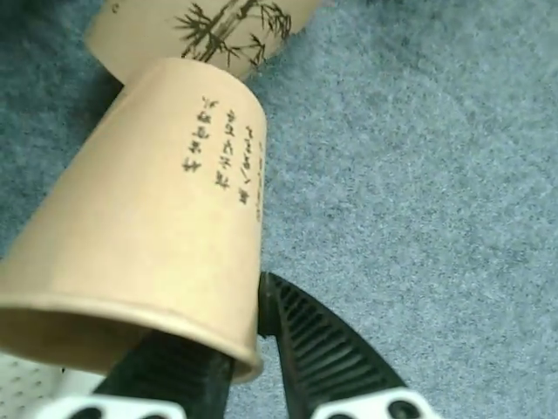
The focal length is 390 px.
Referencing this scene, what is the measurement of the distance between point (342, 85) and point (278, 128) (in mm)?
42

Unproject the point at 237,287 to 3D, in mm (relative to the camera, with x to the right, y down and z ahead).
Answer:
(-12, 20, 99)

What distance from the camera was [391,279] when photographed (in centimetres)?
24.7

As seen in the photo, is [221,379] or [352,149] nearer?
[221,379]

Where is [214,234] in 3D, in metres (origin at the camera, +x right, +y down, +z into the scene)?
(-0.018, 0.006, 0.098)

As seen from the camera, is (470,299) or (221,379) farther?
(470,299)

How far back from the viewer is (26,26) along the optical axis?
0.181m

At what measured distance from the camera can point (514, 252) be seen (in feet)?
0.850

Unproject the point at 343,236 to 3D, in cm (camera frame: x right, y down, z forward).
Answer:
(3.4, 1.6, 23.5)

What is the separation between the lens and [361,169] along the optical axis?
0.227 m

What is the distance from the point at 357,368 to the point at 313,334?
0.56 inches

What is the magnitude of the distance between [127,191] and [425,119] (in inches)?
7.30

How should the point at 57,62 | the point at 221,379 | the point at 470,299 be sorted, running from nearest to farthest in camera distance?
1. the point at 221,379
2. the point at 57,62
3. the point at 470,299

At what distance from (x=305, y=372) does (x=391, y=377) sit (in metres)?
0.018

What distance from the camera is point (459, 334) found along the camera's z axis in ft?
0.873

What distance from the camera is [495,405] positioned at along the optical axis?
0.286 meters

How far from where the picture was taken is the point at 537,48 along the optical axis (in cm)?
23.0

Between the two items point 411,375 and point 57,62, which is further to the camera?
point 411,375

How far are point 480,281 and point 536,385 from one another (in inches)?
4.10

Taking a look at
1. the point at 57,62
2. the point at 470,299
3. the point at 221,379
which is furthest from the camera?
the point at 470,299

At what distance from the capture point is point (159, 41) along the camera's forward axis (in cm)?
14.0

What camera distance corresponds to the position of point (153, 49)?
14.1cm

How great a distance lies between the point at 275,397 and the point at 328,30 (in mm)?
218
